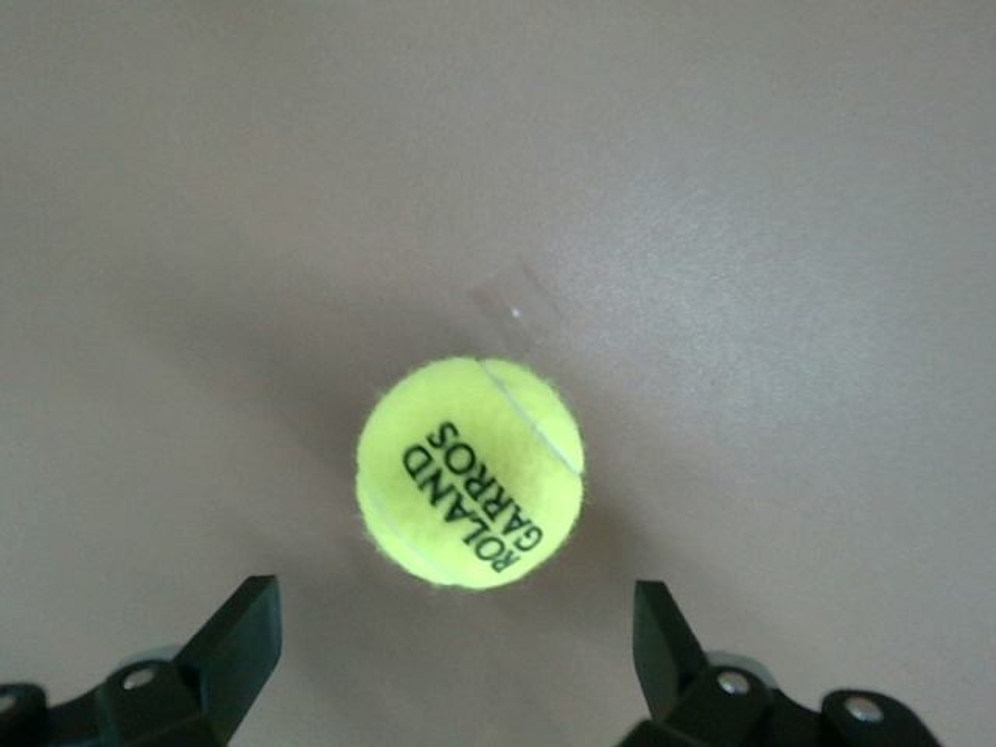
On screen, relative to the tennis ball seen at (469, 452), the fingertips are lower.
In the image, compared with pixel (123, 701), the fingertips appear higher.
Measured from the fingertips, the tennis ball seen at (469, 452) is 42 millimeters away.
